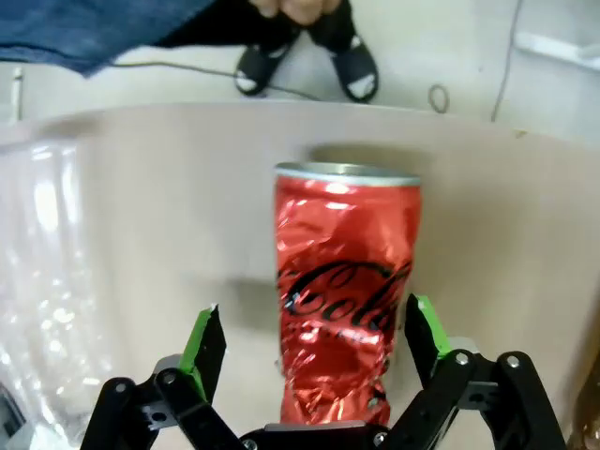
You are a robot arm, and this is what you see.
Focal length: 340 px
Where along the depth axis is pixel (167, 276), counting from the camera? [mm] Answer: around 176 millimeters
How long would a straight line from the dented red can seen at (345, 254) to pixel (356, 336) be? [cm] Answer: around 3.0 centimeters
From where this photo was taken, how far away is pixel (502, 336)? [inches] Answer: around 5.6 inches
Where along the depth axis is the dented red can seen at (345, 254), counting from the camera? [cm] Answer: around 10.4 centimeters
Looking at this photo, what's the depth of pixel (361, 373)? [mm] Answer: around 115 millimeters
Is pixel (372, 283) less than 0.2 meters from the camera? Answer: yep
